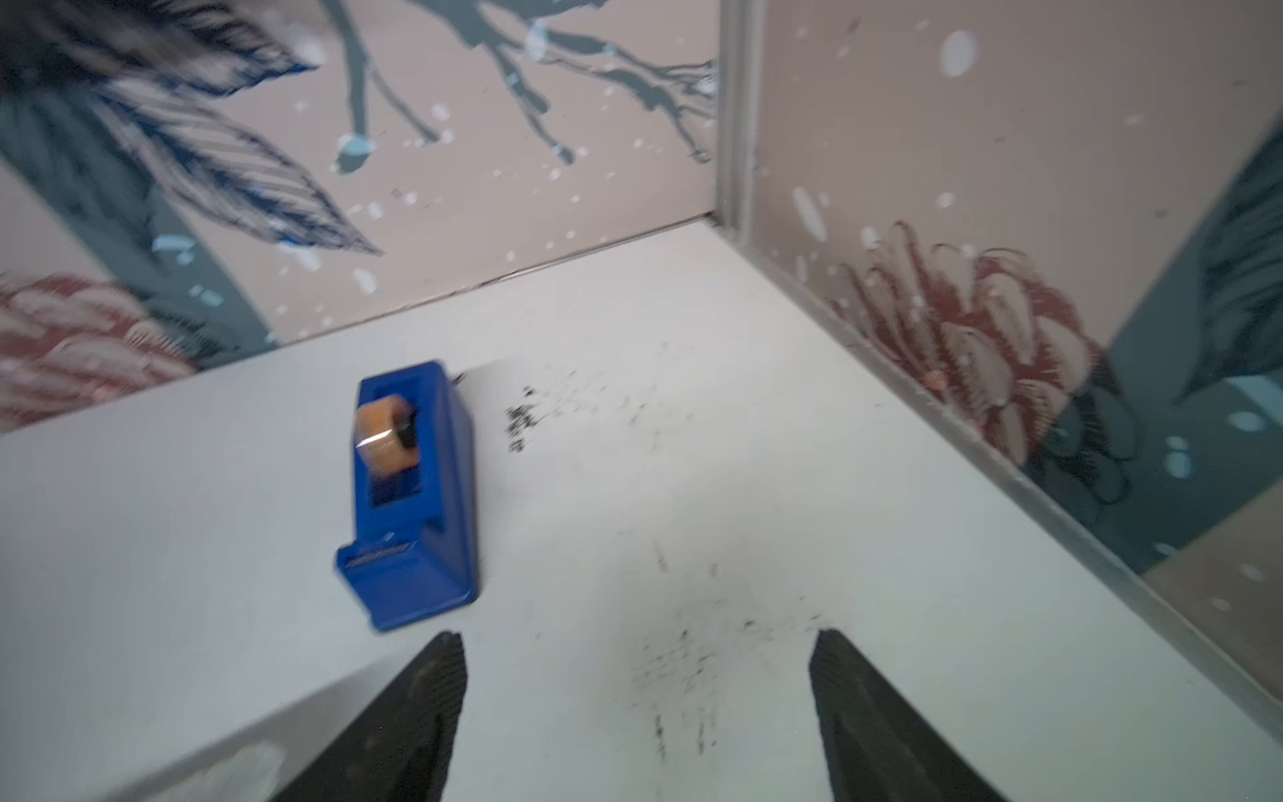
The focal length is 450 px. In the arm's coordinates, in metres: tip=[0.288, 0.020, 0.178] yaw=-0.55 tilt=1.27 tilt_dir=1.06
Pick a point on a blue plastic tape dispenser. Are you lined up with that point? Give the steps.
Blue plastic tape dispenser: pixel (407, 563)
Spot straight below the gripper: (684, 789)
Gap right in the picture ≈ -0.137 m
Gap up in the picture ≈ 0.080 m
Picture right, in the arm's axes = (cos(yaw), sin(yaw)) = (cos(-0.55), sin(-0.55)) = (0.853, -0.523)
Picture up, in the arm's axes = (-sin(yaw), cos(yaw)) = (0.523, 0.853)
Move = gap right · picture right + gap up · picture up = -0.137 · (0.853, -0.523) + 0.080 · (0.523, 0.853) = (-0.075, 0.140) m
Goal = tip + move = (0.288, 0.020) + (-0.075, 0.140) = (0.213, 0.160) m
Distance to move = √((-0.075)² + 0.140²) = 0.159 m
Lined up (within 0.02 m)? 0.159 ≥ 0.02, so no
